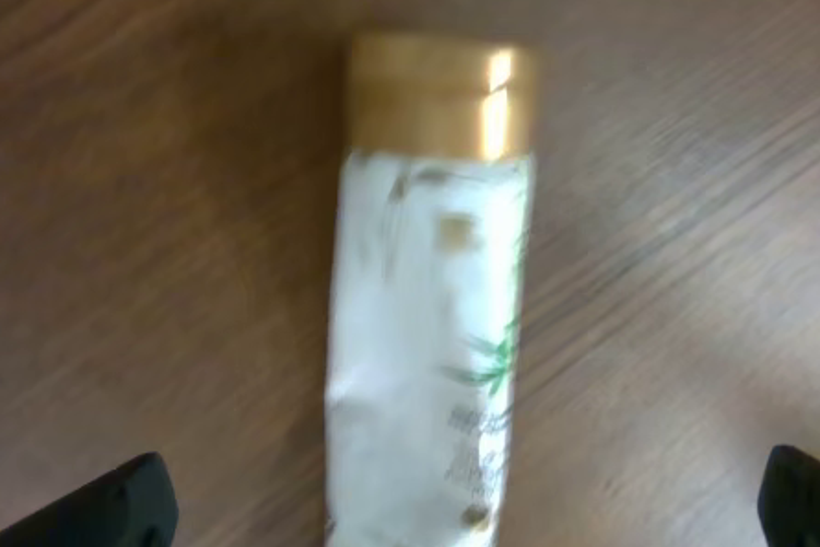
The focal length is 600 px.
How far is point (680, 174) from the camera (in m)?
0.226
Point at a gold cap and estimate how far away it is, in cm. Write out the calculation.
Position in the image: (439, 89)
Opposite edges: (436, 155), (445, 38)
Span in pixels = √((445 − 436)² + (155 − 38)²) = 117 px
Real span ≈ 2.6 cm
Distance from the camera = focal length × real span / span in pixels = 600 × 2.6 / 117 = 13.3 cm
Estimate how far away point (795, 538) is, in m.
0.084
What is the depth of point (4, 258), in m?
0.145
